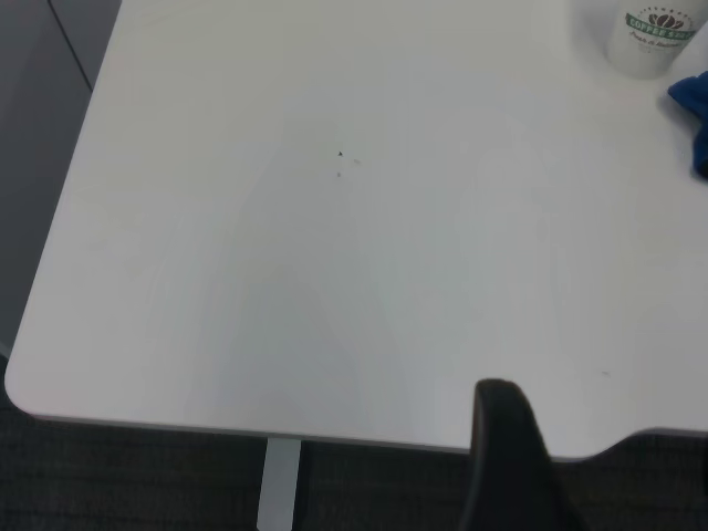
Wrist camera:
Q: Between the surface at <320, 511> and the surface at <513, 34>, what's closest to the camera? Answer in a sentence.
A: The nearer one is the surface at <513, 34>.
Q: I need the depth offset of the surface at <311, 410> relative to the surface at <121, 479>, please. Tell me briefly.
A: -771 mm, approximately.
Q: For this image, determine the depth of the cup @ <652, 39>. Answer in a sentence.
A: The camera is 561 mm from the cup @ <652, 39>.
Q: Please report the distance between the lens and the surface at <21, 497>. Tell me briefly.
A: Around 1231 mm.
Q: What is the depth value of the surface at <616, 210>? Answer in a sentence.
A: The depth is 541 mm.
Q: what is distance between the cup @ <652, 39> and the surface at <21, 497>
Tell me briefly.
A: Straight line: 1235 mm.
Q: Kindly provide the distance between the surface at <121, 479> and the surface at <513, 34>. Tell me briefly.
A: roughly 1036 mm
